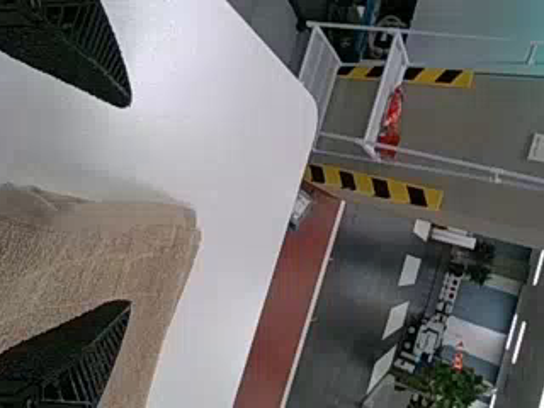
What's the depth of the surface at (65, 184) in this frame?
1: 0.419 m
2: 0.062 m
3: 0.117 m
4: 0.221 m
4
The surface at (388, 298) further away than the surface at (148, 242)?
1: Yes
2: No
1
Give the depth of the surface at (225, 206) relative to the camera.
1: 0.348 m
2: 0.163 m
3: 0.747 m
1
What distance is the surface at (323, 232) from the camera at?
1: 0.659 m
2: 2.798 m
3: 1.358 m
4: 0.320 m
2
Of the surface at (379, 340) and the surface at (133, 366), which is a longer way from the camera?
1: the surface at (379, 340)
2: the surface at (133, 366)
1
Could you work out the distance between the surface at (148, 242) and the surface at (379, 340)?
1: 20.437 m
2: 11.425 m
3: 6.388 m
3
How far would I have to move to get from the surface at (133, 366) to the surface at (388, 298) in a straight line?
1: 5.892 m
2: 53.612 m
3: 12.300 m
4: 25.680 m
1
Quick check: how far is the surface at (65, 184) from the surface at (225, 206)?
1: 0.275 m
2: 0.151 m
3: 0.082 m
2
